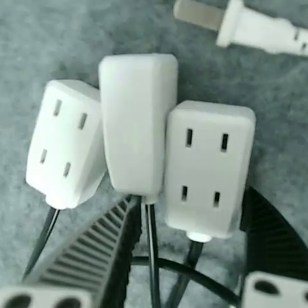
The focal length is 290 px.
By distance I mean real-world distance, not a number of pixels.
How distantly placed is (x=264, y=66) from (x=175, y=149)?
0.180ft

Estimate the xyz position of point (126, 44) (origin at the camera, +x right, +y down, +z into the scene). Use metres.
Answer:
(-0.013, -0.053, 0.143)

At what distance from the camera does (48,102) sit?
137mm

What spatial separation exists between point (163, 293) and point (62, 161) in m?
0.096

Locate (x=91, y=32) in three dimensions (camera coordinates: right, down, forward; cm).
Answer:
(-3.0, -5.9, 14.5)

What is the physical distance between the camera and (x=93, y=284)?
0.265ft

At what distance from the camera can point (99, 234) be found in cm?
9.9

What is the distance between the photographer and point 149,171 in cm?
12.5

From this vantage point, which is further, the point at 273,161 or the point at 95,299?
the point at 273,161

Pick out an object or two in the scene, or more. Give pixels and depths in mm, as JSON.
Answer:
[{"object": "loose plug", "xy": [259, 31], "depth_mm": 118}, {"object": "outlet socket", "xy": [208, 154], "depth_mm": 116}]

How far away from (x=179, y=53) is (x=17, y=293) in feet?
0.368

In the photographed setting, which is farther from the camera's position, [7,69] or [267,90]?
[7,69]

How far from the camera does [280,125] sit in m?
0.133

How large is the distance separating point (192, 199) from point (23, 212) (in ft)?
0.387

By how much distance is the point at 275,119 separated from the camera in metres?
0.133

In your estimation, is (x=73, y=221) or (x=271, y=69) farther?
(x=73, y=221)

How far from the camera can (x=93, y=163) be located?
0.142 m

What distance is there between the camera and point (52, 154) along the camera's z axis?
0.468 ft
